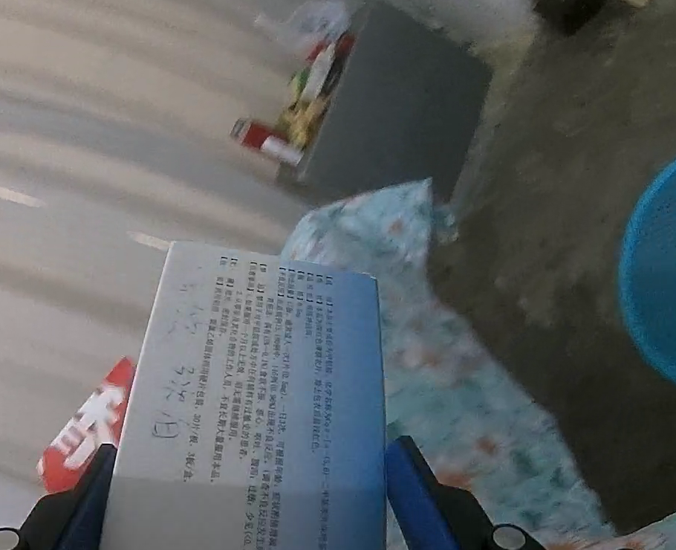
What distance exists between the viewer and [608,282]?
0.692 meters

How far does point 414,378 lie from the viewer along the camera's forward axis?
0.347 m

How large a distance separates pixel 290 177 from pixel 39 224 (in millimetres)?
769

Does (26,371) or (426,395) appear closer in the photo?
(426,395)

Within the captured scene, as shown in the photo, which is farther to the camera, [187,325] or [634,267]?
[634,267]

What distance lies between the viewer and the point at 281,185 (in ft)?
4.420

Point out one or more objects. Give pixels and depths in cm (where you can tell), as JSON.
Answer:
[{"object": "blue mesh trash basket", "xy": [644, 298]}, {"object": "cone wrapper", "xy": [91, 432]}, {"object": "blue-and-white box", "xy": [258, 469], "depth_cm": 10.1}, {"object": "floral cloth", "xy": [466, 402], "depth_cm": 34.5}, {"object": "grey floor", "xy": [592, 90], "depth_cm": 84.1}]

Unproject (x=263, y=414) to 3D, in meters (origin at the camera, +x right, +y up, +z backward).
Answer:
(-0.018, -0.035, -0.111)

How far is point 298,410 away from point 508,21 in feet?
4.444

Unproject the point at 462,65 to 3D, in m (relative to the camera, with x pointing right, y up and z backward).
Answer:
(0.379, 0.612, -1.207)

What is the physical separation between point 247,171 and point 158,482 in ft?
4.263

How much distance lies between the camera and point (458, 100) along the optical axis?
1219mm

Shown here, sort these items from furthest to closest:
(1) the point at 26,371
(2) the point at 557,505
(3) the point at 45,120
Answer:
(1) the point at 26,371 → (3) the point at 45,120 → (2) the point at 557,505

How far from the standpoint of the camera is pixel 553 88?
3.161ft

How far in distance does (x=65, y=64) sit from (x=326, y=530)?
154.0 centimetres

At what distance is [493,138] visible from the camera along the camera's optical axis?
1146 mm

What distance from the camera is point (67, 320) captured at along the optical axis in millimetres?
1314

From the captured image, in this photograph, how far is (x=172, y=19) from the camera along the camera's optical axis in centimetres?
122.5
